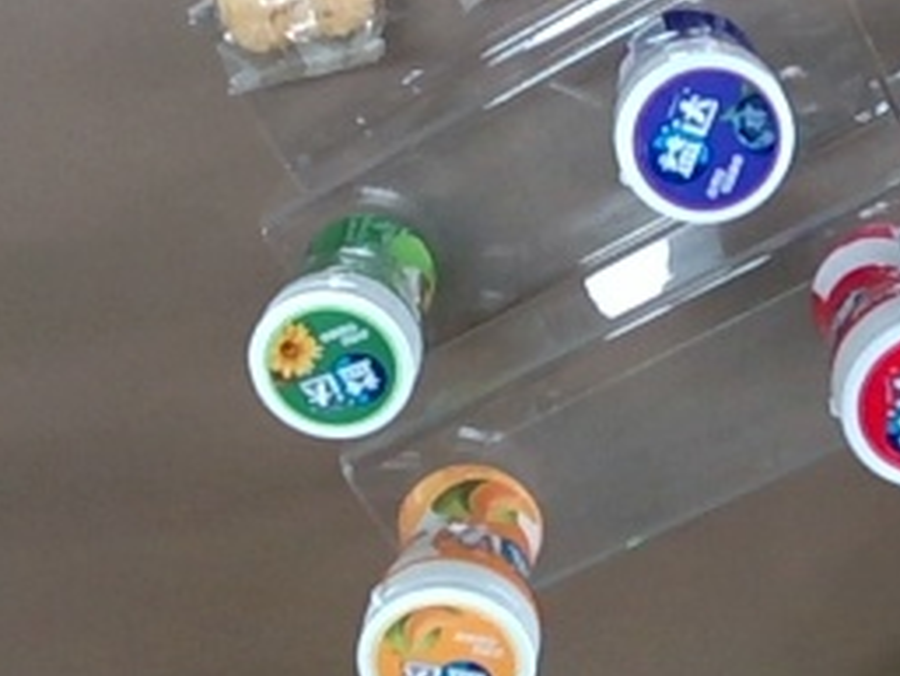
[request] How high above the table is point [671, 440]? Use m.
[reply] It's 0.000 m up.
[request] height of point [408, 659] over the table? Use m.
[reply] Its height is 0.231 m.
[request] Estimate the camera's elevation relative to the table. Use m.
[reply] The camera is at 0.572 m.
